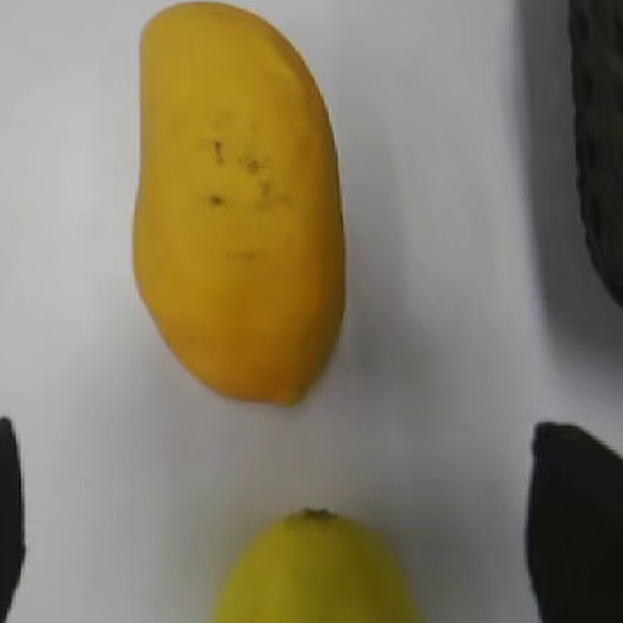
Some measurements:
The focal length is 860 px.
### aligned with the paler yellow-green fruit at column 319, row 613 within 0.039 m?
no

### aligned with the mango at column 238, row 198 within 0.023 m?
yes

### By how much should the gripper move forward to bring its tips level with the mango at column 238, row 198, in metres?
~0.114 m

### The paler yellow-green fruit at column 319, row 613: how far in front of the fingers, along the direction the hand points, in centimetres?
~6.7 cm

